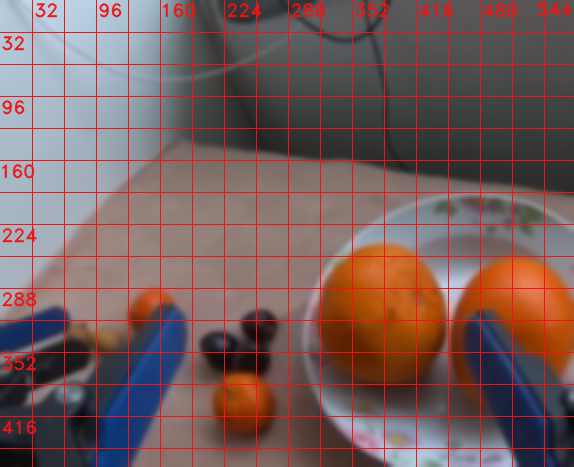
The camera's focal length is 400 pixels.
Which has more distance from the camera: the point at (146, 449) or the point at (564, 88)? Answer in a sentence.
Of the point at (564, 88) and the point at (146, 449), the more remote from the camera is the point at (564, 88).
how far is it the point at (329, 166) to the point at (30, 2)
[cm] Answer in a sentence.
The direct distance between the point at (329, 166) and the point at (30, 2) works out to 38.9 centimeters.
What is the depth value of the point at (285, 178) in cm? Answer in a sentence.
The camera is separated from the point at (285, 178) by 38.8 centimeters.
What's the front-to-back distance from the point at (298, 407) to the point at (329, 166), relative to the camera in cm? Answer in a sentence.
Compared with the point at (298, 407), the point at (329, 166) is farther from the lens by 15.0 centimeters.
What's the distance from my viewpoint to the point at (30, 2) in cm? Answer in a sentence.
From where the picture was taken, the point at (30, 2) is about 33.0 centimeters away.
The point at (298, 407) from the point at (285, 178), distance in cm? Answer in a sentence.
From the point at (298, 407) to the point at (285, 178) it is 22.6 centimeters.
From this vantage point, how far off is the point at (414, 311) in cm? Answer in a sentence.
The depth of the point at (414, 311) is 18.0 centimeters.
